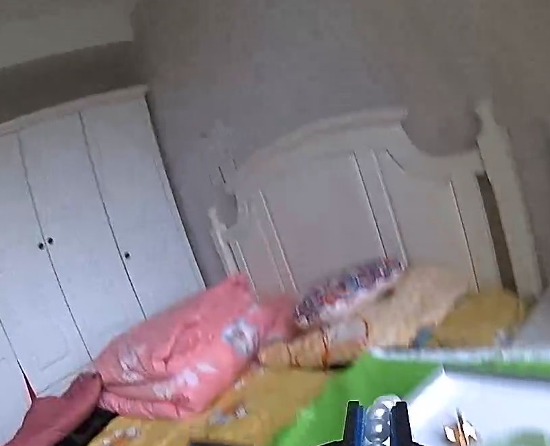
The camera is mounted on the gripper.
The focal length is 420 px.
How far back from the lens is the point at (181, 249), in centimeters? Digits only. 253.3
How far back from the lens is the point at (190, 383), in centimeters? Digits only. 113.5
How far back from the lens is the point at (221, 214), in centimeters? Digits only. 221.4
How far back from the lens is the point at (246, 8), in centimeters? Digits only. 169.1
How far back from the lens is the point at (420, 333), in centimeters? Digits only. 98.6
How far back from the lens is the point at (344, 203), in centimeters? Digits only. 149.5
